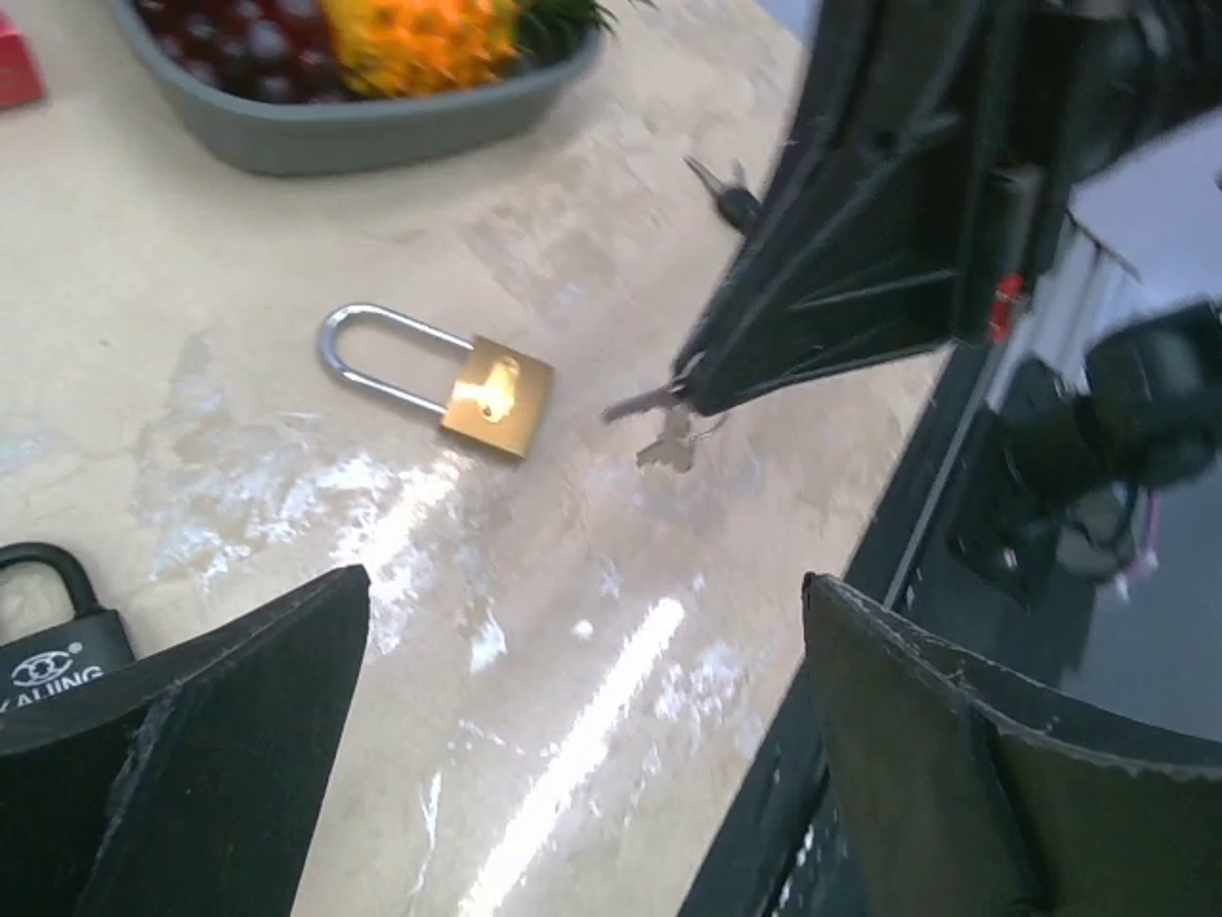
(1) For a loop over y counting up from 0 in top-left-origin pixel coordinates, which is reached first, the brass padlock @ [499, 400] or the key @ [736, 201]?
Solution: The key
(2) Is this statement false or true: the key @ [736, 201] is not to the right of the brass padlock?
Solution: False
(3) With x set to the brass padlock's center column, would img[:, :x] contain the key @ [736, 201]'s center?
Solution: No
